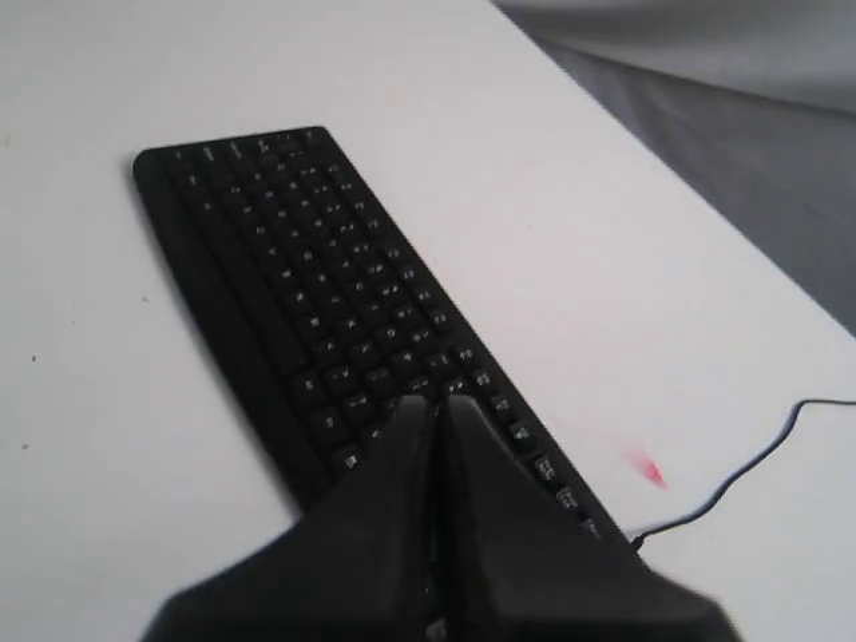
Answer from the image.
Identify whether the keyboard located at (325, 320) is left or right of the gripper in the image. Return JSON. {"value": "left"}
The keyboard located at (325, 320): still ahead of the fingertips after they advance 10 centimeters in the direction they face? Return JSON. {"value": true}
